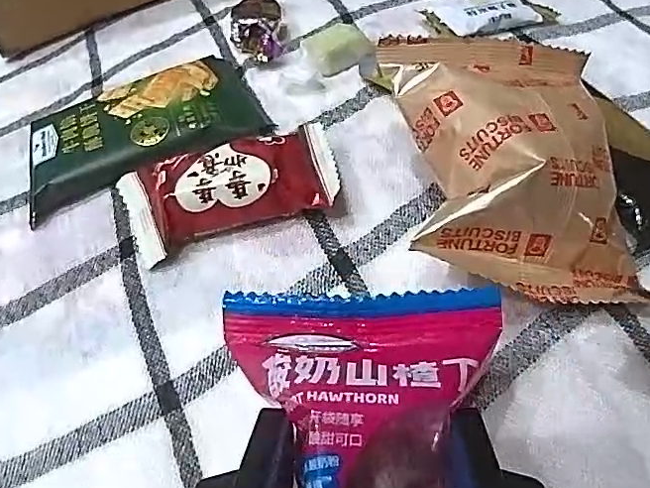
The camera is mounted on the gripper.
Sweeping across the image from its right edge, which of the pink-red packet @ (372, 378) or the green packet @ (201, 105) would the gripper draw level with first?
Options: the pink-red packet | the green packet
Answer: the pink-red packet
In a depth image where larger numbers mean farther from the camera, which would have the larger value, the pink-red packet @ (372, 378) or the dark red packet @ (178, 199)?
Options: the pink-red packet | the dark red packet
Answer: the dark red packet
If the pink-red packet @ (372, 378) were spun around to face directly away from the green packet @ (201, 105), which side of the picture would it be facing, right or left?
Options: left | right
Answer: right
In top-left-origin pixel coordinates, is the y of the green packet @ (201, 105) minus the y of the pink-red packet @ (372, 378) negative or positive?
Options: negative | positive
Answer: negative
